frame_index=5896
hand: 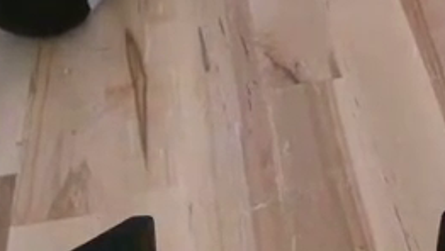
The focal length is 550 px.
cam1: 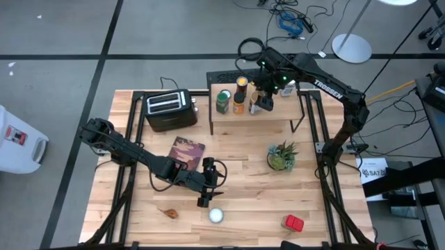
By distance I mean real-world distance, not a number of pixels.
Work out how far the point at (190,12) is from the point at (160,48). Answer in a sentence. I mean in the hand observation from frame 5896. It comes to 0.032 meters.
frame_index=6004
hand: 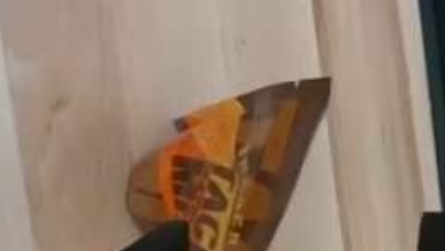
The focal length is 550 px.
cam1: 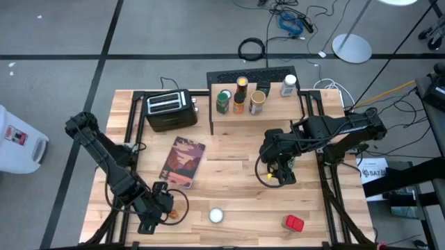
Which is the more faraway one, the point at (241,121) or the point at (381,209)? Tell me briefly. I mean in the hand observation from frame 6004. Probably the point at (381,209).
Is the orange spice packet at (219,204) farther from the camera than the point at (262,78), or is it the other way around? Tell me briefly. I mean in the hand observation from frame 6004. Looks like the point at (262,78).
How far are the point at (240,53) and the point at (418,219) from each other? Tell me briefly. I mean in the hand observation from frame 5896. Around 0.137 meters, point to point.
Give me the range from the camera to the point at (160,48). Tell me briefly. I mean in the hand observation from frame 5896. Somewhere near 0.331 meters.
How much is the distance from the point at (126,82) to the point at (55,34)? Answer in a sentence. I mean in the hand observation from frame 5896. I'd say 0.066 meters.
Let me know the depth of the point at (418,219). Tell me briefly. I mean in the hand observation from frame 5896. 0.244 meters.
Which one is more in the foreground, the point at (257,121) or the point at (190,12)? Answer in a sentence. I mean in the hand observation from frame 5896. It's the point at (257,121).
